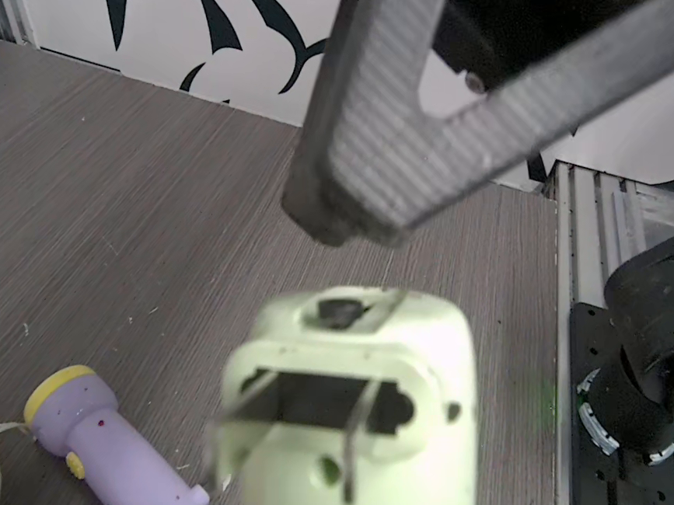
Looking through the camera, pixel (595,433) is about 37.0 cm away.
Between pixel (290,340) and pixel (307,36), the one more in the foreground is pixel (290,340).
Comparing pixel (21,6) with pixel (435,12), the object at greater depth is pixel (21,6).
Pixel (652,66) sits 6.7 cm from the camera.
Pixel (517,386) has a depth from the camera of 40.9 cm.
